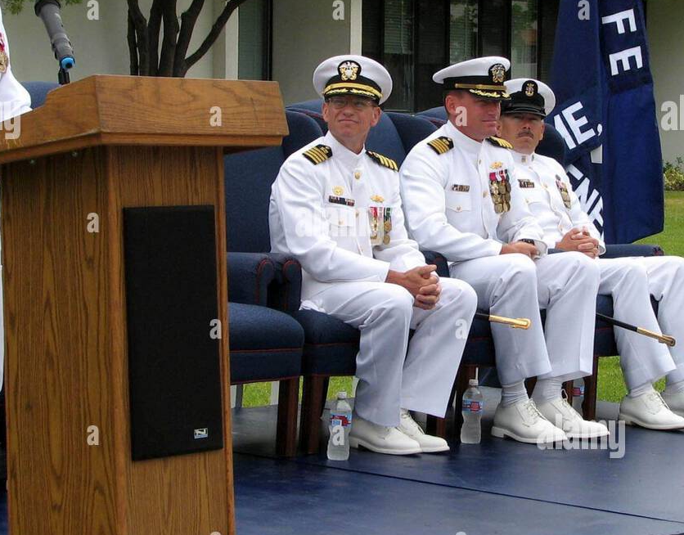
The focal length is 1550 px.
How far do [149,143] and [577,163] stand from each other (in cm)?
473

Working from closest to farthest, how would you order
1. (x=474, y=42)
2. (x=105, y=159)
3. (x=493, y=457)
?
(x=105, y=159)
(x=493, y=457)
(x=474, y=42)

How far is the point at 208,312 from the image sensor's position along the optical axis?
338 cm

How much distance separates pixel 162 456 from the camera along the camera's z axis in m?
3.25

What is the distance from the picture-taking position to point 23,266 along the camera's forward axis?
3.46 meters

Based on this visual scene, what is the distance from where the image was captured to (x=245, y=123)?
3.34 m

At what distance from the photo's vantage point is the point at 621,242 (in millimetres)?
7748

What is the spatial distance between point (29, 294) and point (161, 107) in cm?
56

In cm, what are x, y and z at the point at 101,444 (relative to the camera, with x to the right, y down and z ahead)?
(-50, 37, 324)

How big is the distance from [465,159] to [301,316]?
1331 mm

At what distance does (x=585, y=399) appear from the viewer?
6.82m

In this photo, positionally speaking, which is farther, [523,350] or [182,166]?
[523,350]

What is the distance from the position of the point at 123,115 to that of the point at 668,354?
13.1ft

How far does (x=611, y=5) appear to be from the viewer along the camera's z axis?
25.3 feet

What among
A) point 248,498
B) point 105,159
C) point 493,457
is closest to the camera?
point 105,159

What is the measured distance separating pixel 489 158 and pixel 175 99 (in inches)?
151

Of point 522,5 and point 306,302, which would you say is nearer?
point 306,302

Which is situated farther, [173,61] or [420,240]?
[173,61]

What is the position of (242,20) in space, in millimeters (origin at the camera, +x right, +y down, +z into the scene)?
(-1261, -3139, 19643)

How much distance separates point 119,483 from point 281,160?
3.63 meters

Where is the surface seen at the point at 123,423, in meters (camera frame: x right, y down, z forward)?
(-0.45, 0.32, 3.21)

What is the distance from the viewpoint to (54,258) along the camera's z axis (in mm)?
3368

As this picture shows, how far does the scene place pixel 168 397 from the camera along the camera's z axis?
3.28 meters
